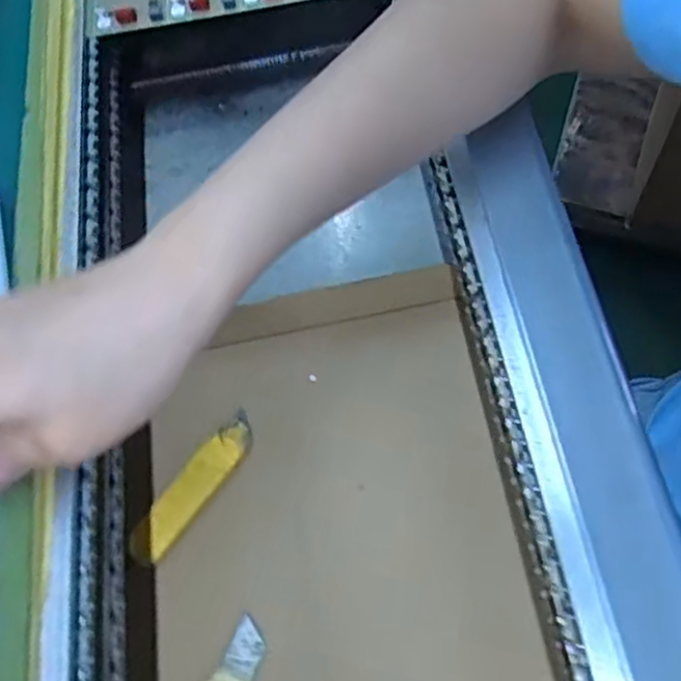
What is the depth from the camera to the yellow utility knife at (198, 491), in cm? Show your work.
Opposite edges: (248, 422), (134, 559)
Actual size parallel to the image plane ~ 9.8 cm
Apparent size = sqrt((248 - 134)**2 + (559 - 422)**2) = 178 px
Focal length ~ 720 px
Distance = focal length * actual size / apparent size = 720 * 9.8 / 178 = 39.6 cm
